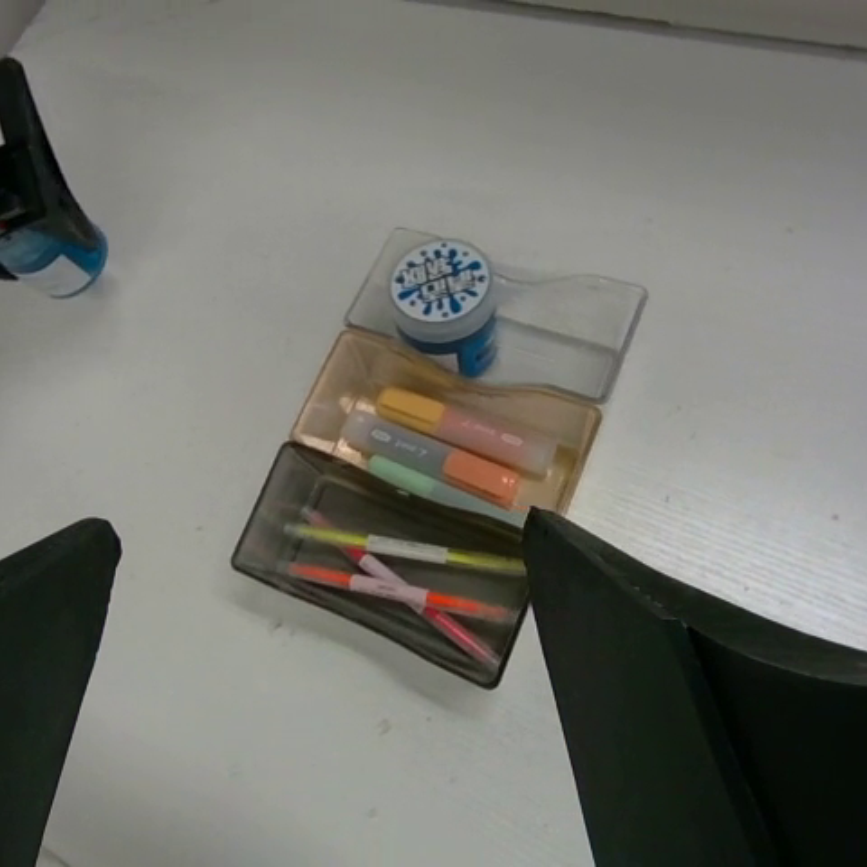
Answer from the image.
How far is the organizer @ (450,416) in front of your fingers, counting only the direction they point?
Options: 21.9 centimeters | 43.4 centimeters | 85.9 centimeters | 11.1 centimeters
21.9 centimeters
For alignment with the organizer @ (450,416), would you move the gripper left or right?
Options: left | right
right
